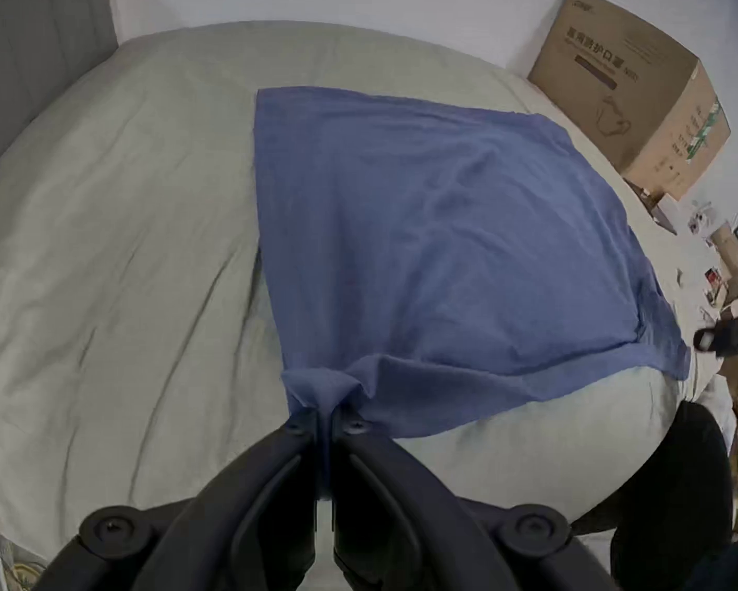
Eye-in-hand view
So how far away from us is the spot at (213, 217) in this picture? The depth is 8.8 in.
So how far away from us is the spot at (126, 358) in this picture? The depth is 6.0 in.
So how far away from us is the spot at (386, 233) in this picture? The depth is 10.1 in.
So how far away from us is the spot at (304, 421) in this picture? The depth is 3.8 in.
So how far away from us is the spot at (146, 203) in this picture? The depth is 8.4 in.
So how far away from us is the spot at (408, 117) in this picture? The depth is 15.0 in.
